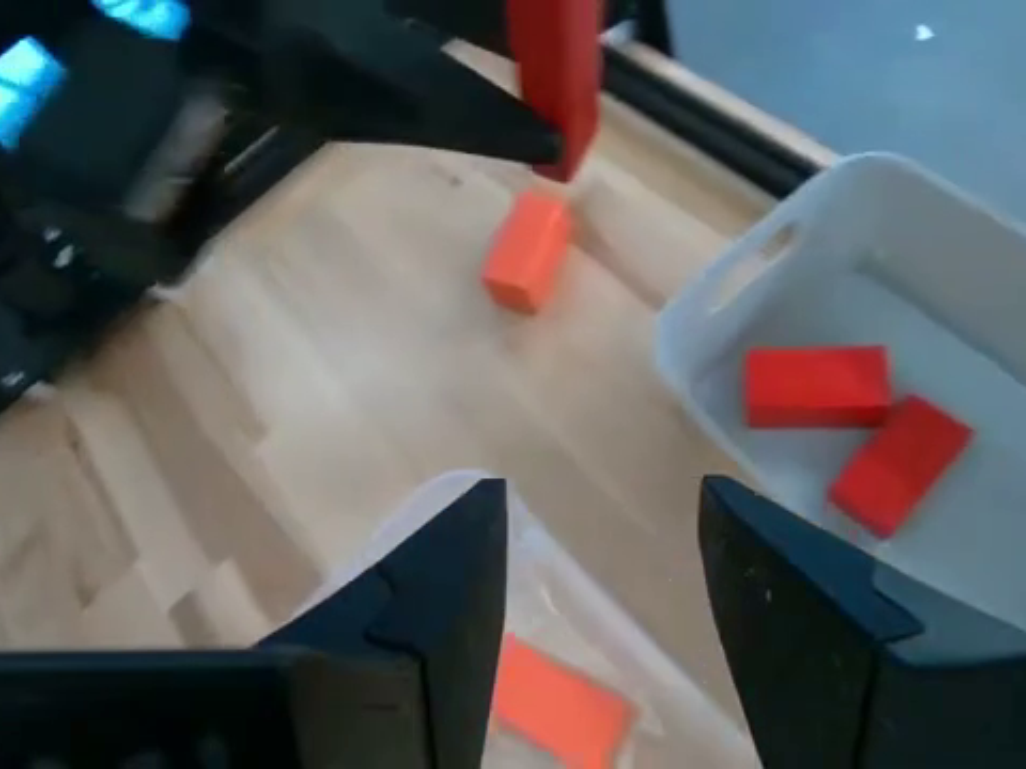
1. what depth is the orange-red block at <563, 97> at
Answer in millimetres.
154
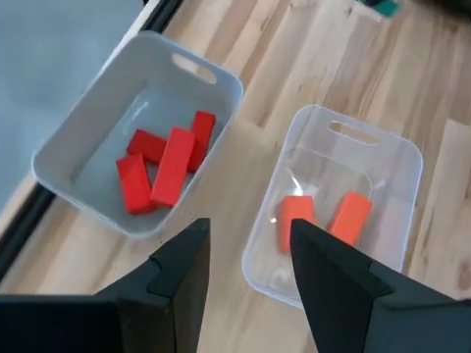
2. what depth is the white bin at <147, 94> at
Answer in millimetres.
403
